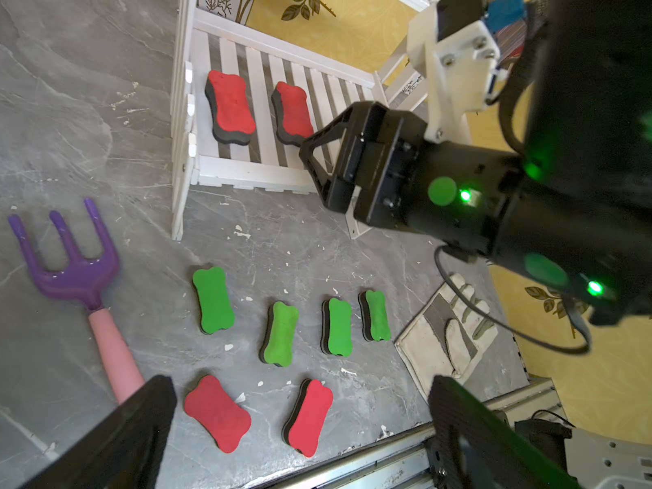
**Tell me how much farther the gripper must advance to line up with the purple fork at column 80, row 282. In cm, please.**
Approximately 16.8 cm

**On which side, left or right, of the fingers is the end green eraser at column 370, row 298?**
Right

**Camera view: the purple fork at column 80, row 282 left or right of the gripper?**
Left

**How far is the end green eraser at column 370, row 298 from where the picture was taken (cm)?**
Approximately 42.7 cm

